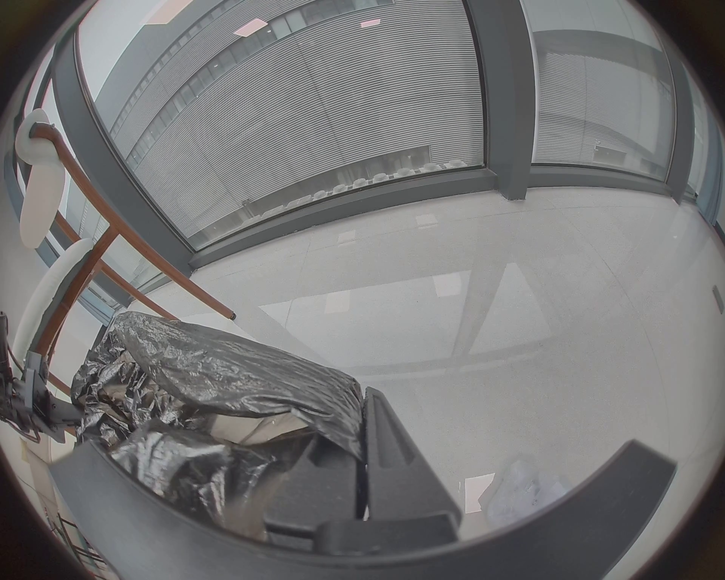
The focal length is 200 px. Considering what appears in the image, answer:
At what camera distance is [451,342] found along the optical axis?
0.305 meters

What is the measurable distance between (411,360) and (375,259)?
10.46 inches

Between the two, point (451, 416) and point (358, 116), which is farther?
point (358, 116)

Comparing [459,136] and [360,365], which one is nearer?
[360,365]

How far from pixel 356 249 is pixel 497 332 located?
1.282 feet

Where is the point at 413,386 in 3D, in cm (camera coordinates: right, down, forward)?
(8.1, 14.8, 28.3)

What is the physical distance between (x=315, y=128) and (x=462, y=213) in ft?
1.691

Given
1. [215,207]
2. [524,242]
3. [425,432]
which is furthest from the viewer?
[215,207]

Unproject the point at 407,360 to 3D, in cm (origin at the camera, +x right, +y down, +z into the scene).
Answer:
(7.6, 11.5, 31.1)

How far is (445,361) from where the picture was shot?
290mm

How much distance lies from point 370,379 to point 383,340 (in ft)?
0.242

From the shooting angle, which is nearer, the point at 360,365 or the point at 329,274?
the point at 360,365

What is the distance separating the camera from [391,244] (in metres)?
0.499

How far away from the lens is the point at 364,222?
606 mm

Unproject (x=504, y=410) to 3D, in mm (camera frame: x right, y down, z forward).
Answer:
(206, 172, 215)

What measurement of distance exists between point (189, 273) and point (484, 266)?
127.3 centimetres

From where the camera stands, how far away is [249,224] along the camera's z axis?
0.772 m

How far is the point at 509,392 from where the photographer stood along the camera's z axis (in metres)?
0.227

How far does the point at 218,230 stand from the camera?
0.791m

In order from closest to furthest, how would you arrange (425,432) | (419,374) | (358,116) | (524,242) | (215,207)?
(425,432) < (419,374) < (524,242) < (358,116) < (215,207)

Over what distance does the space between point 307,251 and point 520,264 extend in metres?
0.573

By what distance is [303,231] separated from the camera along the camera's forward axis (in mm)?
695

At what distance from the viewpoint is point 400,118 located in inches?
18.31
